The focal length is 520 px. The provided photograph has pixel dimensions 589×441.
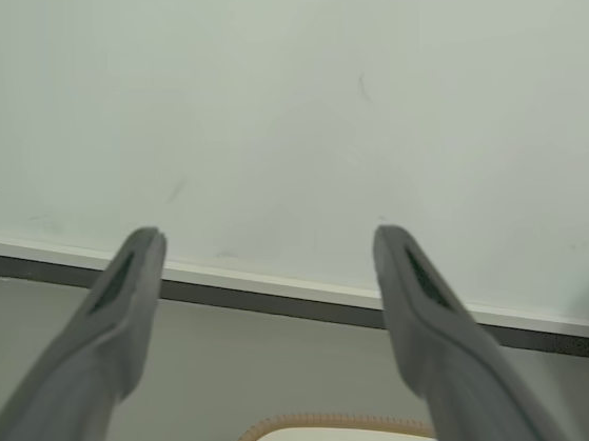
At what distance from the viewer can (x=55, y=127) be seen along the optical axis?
0.610 meters

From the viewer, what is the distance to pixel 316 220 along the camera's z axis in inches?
27.55

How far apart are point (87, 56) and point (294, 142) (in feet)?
0.859

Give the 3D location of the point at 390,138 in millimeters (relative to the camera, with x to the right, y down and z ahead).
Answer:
(116, -101, 634)

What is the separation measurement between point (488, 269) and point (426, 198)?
0.529 ft

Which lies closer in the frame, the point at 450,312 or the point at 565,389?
the point at 450,312

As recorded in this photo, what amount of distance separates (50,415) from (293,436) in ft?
1.481

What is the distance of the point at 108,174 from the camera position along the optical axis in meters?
0.650

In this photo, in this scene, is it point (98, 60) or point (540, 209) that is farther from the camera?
point (540, 209)

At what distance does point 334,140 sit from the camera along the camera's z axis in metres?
0.633

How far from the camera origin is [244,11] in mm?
544

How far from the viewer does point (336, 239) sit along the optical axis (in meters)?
0.717

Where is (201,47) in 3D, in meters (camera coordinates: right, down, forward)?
(-0.104, -0.194, 0.564)

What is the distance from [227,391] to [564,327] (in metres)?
0.520

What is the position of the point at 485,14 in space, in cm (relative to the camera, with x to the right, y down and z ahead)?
(20.3, -22.1, 55.5)

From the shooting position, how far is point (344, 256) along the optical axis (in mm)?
735

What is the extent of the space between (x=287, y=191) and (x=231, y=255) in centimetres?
13.3

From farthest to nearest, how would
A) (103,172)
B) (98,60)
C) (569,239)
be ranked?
(569,239) → (103,172) → (98,60)

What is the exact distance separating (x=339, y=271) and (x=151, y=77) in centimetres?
37.4

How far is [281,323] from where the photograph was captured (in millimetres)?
778

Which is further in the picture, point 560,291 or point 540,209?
point 560,291

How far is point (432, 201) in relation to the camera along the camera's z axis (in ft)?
2.254

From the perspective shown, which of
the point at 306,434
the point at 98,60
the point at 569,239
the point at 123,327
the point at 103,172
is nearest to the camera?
the point at 123,327
